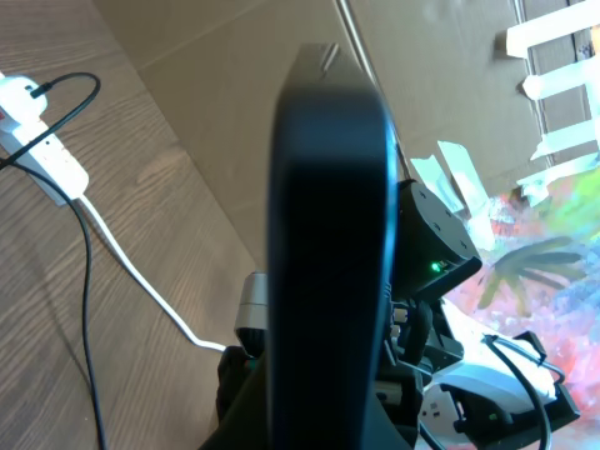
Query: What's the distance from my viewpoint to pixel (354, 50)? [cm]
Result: It's 82.4 centimetres away.
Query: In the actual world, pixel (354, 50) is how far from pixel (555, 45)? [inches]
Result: Roughly 15.9 inches in a straight line.
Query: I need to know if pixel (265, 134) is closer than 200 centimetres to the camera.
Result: Yes
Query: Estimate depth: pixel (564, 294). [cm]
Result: Roughly 110.9 centimetres from the viewpoint.
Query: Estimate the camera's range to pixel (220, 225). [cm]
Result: 93.9 centimetres from the camera.
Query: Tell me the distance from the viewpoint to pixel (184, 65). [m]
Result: Close to 0.837 metres.
